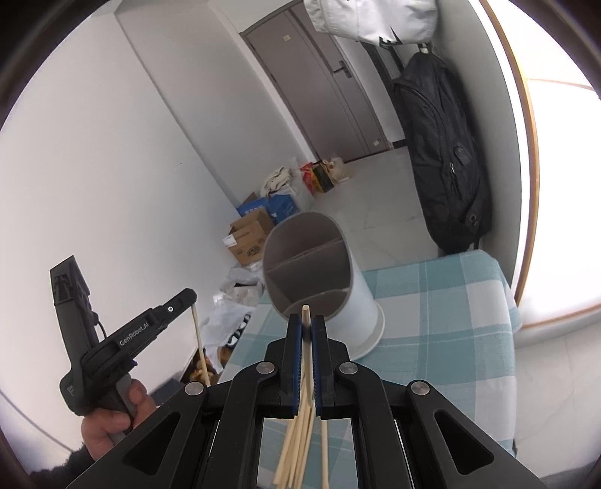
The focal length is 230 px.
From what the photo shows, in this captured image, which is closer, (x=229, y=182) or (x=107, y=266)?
(x=107, y=266)

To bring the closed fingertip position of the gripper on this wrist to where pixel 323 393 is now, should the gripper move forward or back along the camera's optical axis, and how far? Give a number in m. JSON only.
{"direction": "back", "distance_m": 0.064}

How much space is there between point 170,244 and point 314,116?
201.7 centimetres

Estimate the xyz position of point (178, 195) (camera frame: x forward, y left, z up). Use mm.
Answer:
(1086, 699, 359)

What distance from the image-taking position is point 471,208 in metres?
0.37

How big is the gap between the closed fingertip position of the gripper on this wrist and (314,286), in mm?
163

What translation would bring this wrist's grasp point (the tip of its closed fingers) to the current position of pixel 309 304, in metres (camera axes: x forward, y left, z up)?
(0.130, -0.001, -0.012)

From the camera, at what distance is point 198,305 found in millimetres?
1113

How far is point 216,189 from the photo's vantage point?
1.32m

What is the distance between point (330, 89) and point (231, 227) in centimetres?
177.2

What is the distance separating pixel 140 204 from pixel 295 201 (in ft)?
3.33

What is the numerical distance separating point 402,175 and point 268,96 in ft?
5.37

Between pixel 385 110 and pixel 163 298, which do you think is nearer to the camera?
pixel 163 298

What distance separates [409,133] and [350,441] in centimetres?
52.2

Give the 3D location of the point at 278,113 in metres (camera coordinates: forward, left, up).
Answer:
(2.107, 0.306, 1.578)

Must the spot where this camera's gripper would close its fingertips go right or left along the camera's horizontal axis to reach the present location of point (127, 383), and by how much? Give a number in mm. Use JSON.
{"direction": "left", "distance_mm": 153}

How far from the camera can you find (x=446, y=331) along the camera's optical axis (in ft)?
0.81

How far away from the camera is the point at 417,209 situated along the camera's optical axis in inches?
46.15

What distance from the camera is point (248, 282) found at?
1284 millimetres

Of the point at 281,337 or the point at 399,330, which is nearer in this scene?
the point at 399,330

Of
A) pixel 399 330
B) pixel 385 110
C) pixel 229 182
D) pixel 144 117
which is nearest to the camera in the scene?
pixel 399 330

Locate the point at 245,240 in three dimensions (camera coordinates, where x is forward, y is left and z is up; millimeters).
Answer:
(1239, 338, 112)

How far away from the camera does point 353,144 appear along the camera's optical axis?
2.27 metres

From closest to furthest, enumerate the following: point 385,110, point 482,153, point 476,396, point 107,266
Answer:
point 476,396
point 482,153
point 107,266
point 385,110

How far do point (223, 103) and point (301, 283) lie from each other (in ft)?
6.05

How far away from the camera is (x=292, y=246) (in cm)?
29.8

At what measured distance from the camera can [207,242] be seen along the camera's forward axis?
1225 mm
